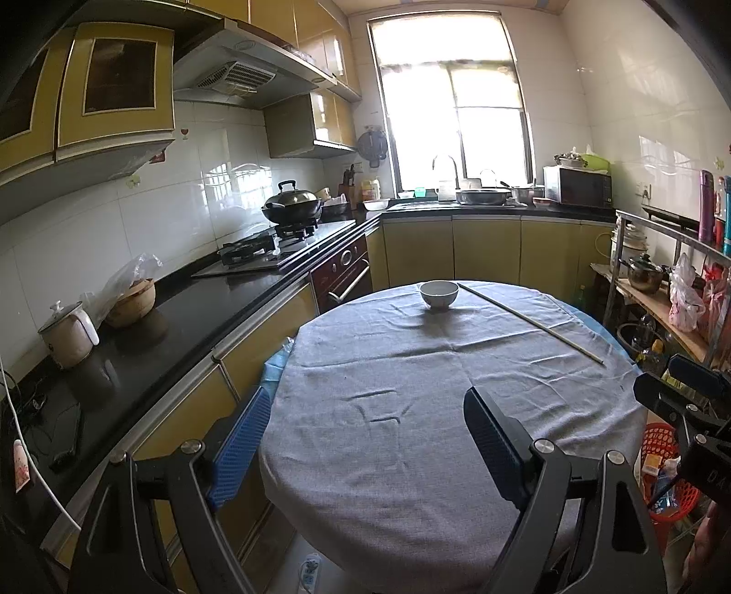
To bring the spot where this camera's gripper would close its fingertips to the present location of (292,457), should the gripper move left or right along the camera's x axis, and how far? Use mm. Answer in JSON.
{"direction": "left", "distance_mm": 116}

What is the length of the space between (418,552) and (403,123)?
2.426 meters

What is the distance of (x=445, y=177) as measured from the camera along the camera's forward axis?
1.797 metres

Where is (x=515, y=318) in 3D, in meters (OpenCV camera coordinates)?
(0.403, 0.012, 0.676)

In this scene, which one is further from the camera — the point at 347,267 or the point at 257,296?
the point at 347,267

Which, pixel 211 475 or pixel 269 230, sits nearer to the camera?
pixel 211 475

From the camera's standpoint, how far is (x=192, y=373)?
1.438 ft

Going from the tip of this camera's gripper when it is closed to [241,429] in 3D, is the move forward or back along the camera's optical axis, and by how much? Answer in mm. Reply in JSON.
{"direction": "back", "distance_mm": 42}

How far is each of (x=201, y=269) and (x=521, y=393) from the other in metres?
1.165

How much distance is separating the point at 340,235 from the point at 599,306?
1.575 metres

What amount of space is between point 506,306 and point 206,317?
0.774 metres

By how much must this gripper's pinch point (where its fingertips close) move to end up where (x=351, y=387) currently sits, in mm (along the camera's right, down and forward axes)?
(-25, 112, 416)

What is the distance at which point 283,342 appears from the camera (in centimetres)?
71.1

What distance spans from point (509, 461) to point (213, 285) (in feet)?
2.835

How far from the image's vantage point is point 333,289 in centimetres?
100.6

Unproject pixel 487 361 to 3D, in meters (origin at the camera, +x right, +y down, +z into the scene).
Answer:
(0.259, 0.101, 0.547)

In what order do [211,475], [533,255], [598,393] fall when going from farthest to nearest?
[533,255]
[598,393]
[211,475]

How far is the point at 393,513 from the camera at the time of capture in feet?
0.975

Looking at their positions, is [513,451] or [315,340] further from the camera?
[315,340]

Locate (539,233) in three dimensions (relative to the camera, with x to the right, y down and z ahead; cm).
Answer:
(104.3, -47.8, 139.1)

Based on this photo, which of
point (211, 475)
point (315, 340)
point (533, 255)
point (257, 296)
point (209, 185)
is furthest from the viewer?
point (533, 255)

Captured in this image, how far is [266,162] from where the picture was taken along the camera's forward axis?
4.641 feet

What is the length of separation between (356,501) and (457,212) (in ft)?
5.110

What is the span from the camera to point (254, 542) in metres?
0.511

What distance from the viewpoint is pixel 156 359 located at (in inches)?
15.95

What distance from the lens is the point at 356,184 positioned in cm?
203.2

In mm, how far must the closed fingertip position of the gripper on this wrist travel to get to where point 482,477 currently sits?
320
